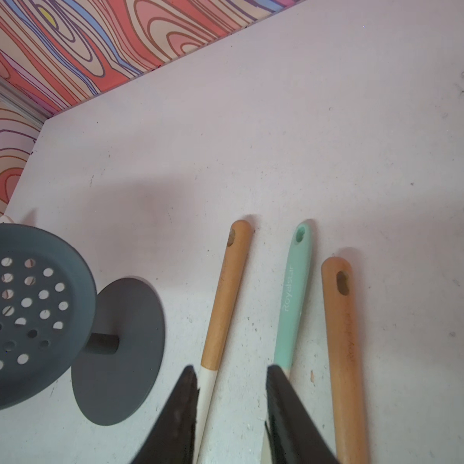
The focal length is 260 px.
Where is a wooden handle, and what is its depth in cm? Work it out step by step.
Pixel: (342, 331)
Opposite edges: (329, 362), (361, 359)
Apparent span = sqrt((361 - 329)**2 + (362 - 359)**2) = 32 px
Real span ~ 2.2 cm
Distance from the camera = focal length * real span / apparent span = 260 * 2.2 / 32 = 17.9 cm
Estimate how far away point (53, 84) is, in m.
0.609
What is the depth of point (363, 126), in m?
0.250
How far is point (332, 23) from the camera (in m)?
0.314
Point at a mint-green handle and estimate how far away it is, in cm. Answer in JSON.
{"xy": [301, 245], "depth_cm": 22.0}
